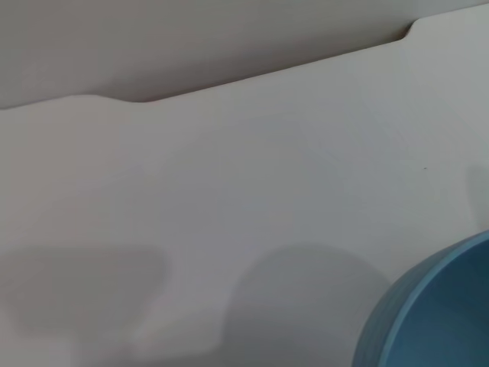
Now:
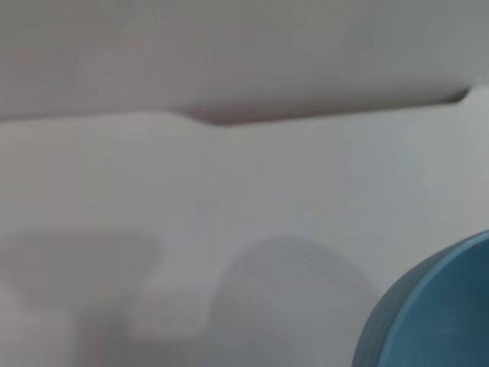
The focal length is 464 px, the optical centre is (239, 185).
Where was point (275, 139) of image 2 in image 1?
[209, 100]
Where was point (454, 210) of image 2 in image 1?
[411, 146]
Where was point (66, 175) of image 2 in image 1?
out of view
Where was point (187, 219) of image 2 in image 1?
[119, 202]
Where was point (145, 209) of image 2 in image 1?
[69, 199]
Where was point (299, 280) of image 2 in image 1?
[254, 248]
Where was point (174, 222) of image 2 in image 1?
[105, 208]
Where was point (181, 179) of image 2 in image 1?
[107, 159]
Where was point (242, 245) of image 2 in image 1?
[186, 220]
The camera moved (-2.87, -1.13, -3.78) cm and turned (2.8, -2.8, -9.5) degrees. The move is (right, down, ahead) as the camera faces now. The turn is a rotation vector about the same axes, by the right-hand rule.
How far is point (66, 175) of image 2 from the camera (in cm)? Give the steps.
Same point in image 1: out of view, so can't triangulate
Depth ≈ 36.2 cm
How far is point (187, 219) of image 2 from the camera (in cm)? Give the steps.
Same point in image 1: (119, 202)
Lens distortion: small
With the camera's turn undone = (119, 202) rotated by (-2.8, 2.8, 9.5) degrees = (140, 206)
Disparity in x = 140 - 187 = -47 px
Pixels from centre = 140 - 239 = -99 px
Depth = (focal length · move right - pixels from centre · move ahead) / disparity = (464 · (-2.87) - (-99) · (-3.78)) / (-47) = (-1331.68 - 374.22) / (-47) = -1705.9 / (-47) = 36.3 cm
